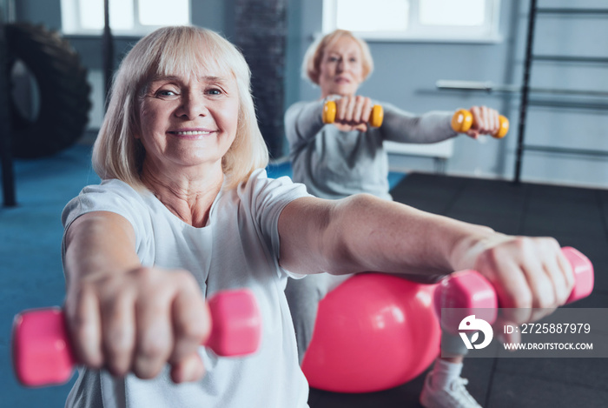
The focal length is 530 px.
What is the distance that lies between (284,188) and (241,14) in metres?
4.45

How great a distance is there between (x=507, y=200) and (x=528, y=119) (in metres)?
1.01

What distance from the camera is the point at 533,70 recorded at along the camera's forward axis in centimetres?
457

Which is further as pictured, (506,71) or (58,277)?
(506,71)

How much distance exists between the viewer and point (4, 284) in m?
2.35

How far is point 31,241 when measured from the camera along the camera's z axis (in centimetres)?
295

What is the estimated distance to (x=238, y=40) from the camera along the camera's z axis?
5051 mm

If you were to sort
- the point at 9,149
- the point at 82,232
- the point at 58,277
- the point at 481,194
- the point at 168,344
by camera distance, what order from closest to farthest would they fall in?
the point at 168,344 → the point at 82,232 → the point at 58,277 → the point at 9,149 → the point at 481,194

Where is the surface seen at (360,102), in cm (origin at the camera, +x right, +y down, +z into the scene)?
(15, -28, 145)

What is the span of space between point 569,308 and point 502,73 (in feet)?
9.67

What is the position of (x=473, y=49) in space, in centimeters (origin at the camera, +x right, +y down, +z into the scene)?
(149, -136, 468)

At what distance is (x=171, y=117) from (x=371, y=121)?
0.76 metres

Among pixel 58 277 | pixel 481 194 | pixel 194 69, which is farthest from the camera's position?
pixel 481 194

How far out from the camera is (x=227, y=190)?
3.14 ft

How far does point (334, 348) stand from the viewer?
1.49 m

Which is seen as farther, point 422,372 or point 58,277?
point 58,277

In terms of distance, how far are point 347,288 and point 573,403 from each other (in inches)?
30.8

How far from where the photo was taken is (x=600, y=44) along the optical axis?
171 inches

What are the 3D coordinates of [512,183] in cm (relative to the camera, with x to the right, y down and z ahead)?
(182, -18, 464)

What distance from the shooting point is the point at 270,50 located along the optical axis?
4883 millimetres

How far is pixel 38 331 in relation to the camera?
378 mm

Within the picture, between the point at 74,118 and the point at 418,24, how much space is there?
11.1ft
